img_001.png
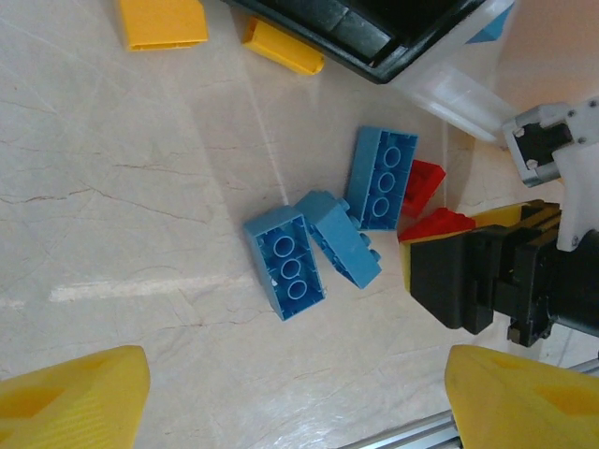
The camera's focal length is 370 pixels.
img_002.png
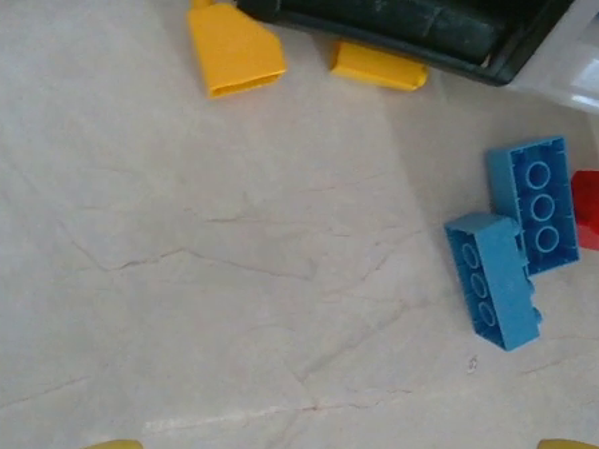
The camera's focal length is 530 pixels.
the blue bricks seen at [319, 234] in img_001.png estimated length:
7.0 centimeters
